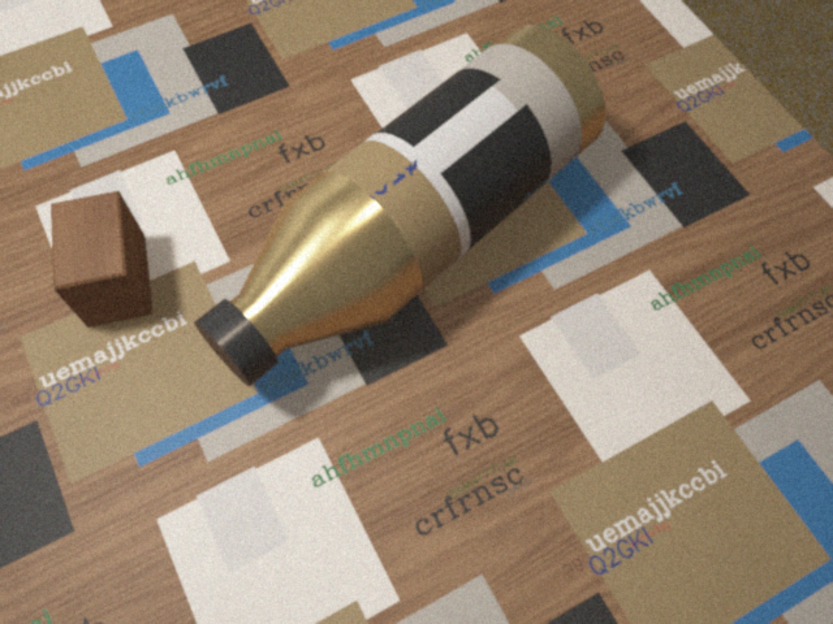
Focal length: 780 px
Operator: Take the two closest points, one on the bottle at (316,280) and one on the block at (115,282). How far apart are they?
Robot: 3 cm
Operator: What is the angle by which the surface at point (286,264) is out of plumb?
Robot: 65°
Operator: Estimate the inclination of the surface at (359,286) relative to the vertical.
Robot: 34°
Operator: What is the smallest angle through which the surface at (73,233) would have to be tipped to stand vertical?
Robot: 90°
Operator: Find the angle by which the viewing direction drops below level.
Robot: 64°
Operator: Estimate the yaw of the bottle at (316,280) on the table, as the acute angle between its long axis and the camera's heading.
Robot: 45°
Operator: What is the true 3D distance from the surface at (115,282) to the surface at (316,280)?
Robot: 8 cm
